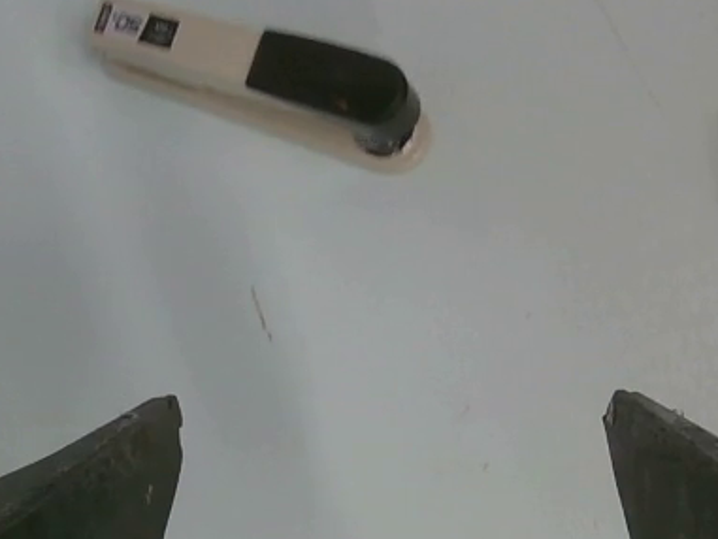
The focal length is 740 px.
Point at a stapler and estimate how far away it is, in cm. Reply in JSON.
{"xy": [342, 100], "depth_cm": 28.6}
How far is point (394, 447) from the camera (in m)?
0.336
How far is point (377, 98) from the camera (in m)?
0.284
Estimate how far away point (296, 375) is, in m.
0.338
